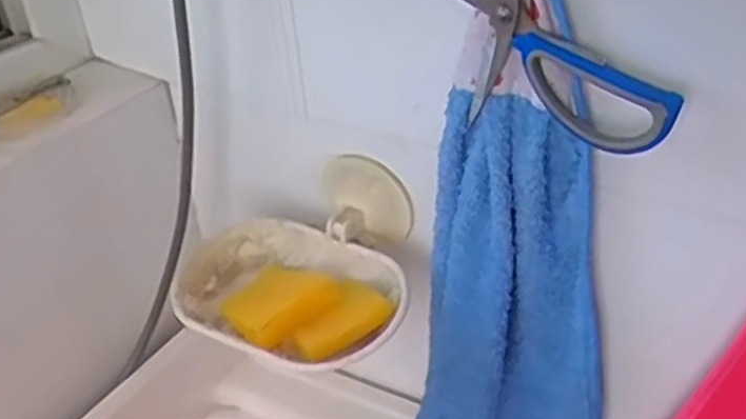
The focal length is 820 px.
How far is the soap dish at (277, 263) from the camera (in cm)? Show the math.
Endpoints: (172, 288), (408, 288)
Physical span ≈ 14.1 cm
Span in the image = 408 - 172 = 236 px
Distance from the camera = focal length · physical span / span in the image = 820 · 14.1 / 236 = 49.0 cm
